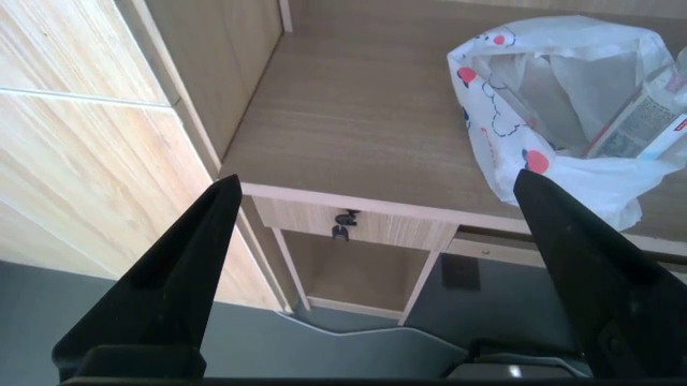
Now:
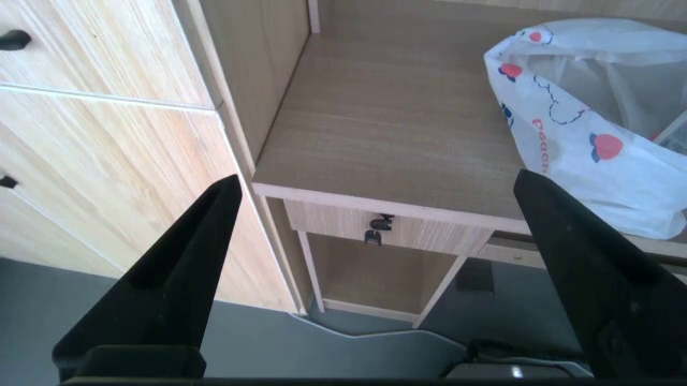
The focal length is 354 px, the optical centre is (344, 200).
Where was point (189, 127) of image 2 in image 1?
[149, 124]
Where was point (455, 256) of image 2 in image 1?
[428, 252]
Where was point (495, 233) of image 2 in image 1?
[460, 227]
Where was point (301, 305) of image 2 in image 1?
[285, 302]
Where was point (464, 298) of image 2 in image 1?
[449, 295]
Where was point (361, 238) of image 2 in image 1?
[330, 234]
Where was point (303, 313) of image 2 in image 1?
[288, 311]
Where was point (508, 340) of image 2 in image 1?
[492, 336]
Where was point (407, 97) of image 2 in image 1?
[375, 94]
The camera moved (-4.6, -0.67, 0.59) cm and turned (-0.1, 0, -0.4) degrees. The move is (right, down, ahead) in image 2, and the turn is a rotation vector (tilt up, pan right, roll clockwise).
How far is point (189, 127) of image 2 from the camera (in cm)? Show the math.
Match in image 1: (149, 124)
Lens distortion: small
Corrected for the turn = (149, 124) rotated by (0.1, 0, 0.4) degrees = (149, 122)
Parallax in x = 149 - 189 = -40 px
Pixels from centre = 149 - 344 = -195 px
Depth = (focal length * move right - pixels from centre * move ahead) / parallax = (354 * (-4.6) - (-195) * 0.59) / (-40) = (-1628.4 - (-115.05)) / (-40) = -1513.35 / (-40) = 37.8 cm
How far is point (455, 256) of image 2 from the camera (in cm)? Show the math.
Match in image 1: (428, 252)
Lens distortion: small
Corrected for the turn = (428, 252) rotated by (0.1, 0, 0.4) degrees = (428, 252)
Parallax in x = 428 - 455 = -27 px
Pixels from centre = 428 - 344 = 84 px
Depth = (focal length * move right - pixels from centre * move ahead) / parallax = (354 * (-4.6) - 84 * 0.59) / (-27) = (-1628.4 - 49.56) / (-27) = -1677.96 / (-27) = 62.1 cm
